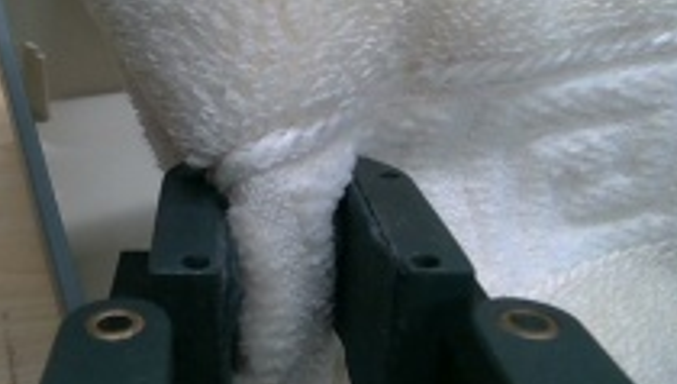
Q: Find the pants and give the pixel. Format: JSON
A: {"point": null}
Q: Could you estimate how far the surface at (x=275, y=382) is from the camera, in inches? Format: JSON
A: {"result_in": 3.6}
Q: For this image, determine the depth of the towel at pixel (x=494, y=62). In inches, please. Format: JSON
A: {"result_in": 4.5}
